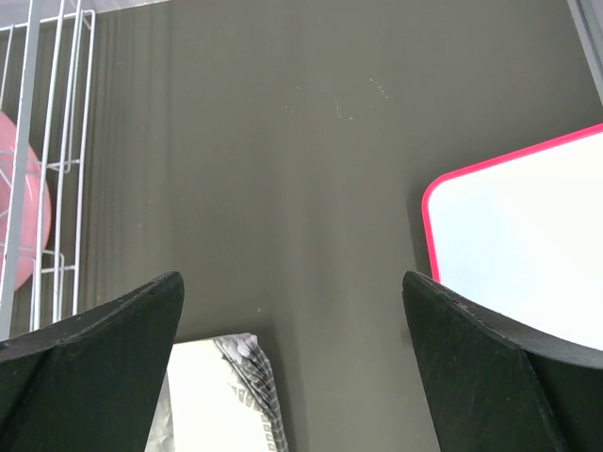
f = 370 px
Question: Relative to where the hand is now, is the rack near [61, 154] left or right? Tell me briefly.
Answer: I'd say left.

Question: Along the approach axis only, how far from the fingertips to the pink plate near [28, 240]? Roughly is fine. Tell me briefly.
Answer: About 0.15m, forward only.

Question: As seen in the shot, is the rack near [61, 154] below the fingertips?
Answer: No.

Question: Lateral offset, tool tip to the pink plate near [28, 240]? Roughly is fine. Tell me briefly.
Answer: Roughly 0.27m to the left.

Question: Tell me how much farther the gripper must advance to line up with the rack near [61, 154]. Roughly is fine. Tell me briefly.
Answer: 0.24m forward.

